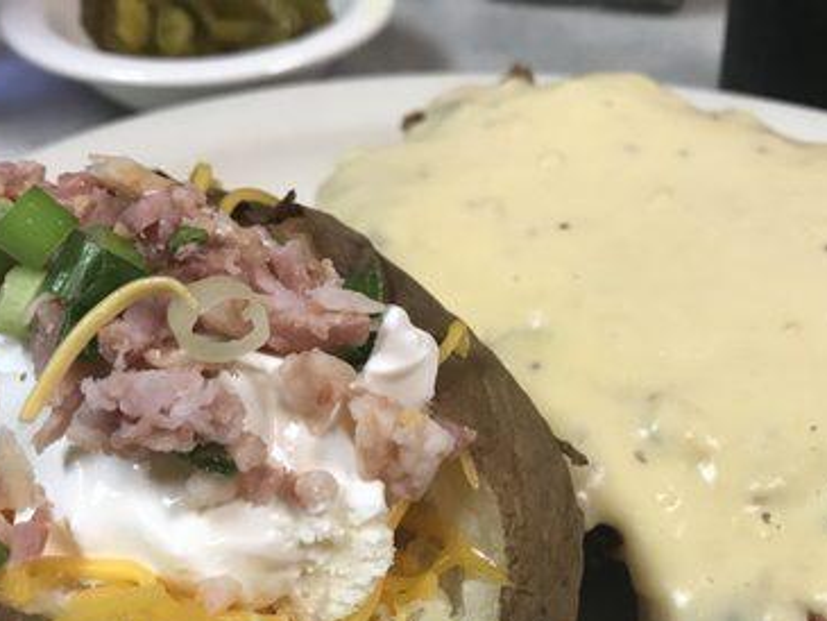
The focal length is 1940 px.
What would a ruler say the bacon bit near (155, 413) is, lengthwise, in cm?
1.9
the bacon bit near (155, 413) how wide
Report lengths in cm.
0.9
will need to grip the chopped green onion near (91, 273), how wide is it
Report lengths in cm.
0.8
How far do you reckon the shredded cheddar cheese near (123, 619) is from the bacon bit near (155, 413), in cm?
2.3
